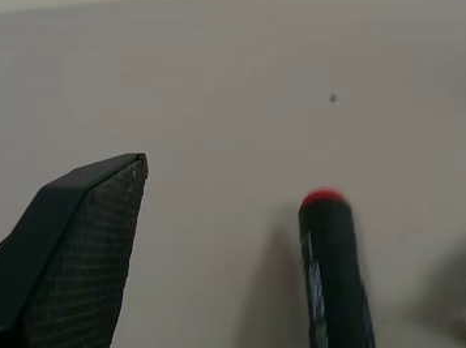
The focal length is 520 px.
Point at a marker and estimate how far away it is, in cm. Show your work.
Location: (337, 325)
Edge pixels: (309, 321), (370, 314)
Apparent size = √((370 - 309)² + (321 - 314)²) = 61 px
True size ≈ 1.7 cm
Depth = focal length · true size / apparent size = 520 · 1.7 / 61 = 14.5 cm
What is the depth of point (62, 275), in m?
0.065
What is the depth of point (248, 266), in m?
0.171
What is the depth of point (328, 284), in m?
0.148
